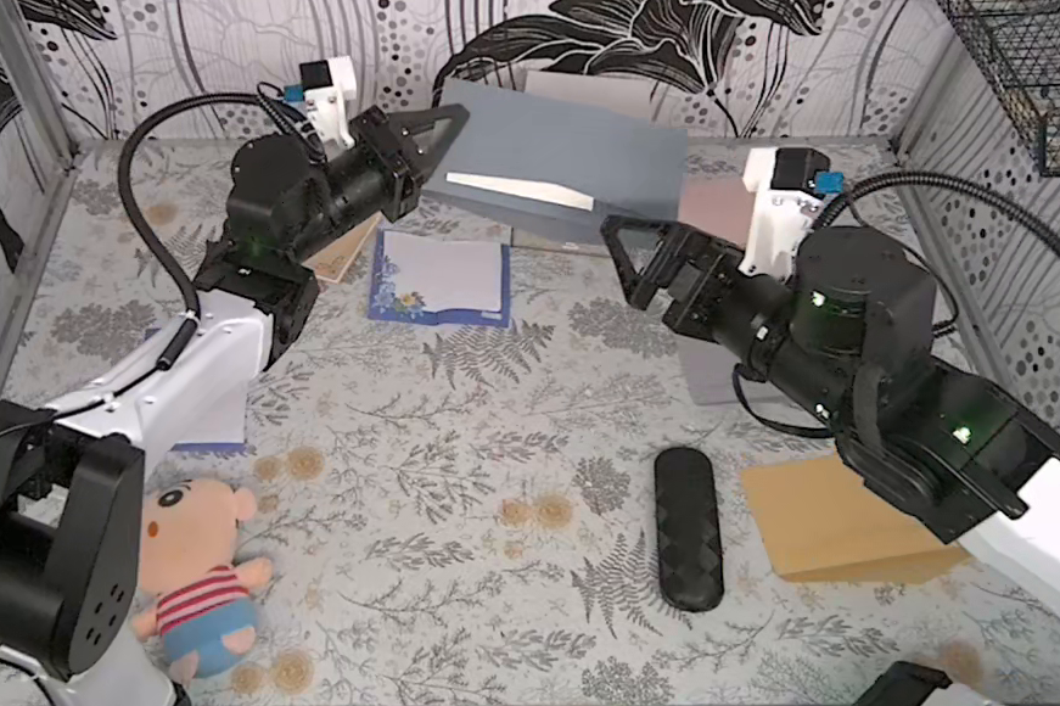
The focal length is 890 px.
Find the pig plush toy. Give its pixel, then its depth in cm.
(200, 616), 78.1 cm
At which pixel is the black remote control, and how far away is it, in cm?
(684, 475), 90.7 cm
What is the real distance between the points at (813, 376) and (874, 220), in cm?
71.3
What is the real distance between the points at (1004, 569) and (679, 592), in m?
0.402
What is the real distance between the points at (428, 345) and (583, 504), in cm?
24.8
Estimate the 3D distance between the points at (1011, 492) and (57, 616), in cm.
49.6
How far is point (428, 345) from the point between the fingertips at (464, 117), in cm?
34.6
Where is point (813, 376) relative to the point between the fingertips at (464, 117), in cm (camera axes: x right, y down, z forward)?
20.4, 18.5, -24.3
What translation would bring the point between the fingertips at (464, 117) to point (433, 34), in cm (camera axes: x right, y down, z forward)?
-3.0, -15.0, 36.4
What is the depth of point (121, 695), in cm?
59.1
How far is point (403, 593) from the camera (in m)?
0.854
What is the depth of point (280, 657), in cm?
81.8
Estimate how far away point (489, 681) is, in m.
0.805
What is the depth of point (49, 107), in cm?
119.3
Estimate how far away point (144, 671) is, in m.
0.620
